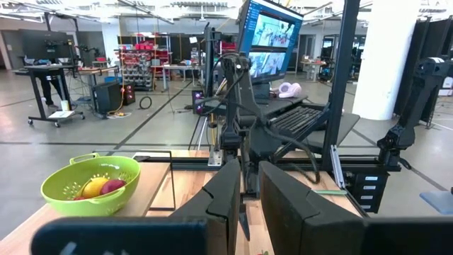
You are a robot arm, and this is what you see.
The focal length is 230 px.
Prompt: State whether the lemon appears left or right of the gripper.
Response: left

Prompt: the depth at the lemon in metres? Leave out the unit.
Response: 0.393

